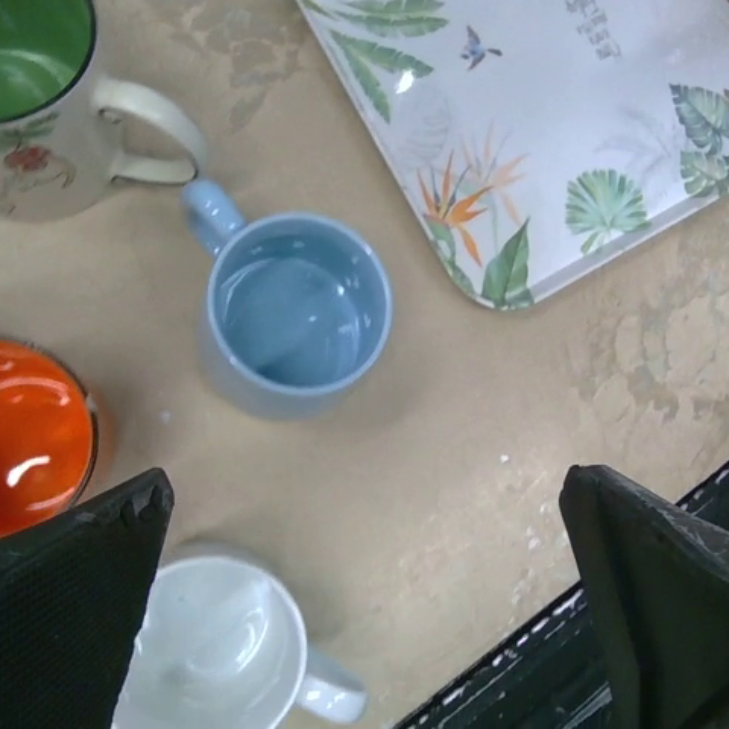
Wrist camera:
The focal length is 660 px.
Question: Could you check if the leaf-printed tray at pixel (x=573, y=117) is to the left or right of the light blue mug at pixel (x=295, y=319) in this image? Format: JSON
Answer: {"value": "right"}

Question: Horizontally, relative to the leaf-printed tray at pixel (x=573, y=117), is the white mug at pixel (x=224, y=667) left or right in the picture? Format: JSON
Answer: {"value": "left"}

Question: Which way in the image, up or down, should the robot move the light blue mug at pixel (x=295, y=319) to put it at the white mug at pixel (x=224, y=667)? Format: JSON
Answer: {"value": "down"}

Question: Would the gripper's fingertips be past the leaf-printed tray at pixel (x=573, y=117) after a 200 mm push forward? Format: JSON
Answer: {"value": false}

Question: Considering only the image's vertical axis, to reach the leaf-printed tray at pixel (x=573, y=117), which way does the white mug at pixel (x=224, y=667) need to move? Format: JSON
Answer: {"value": "up"}

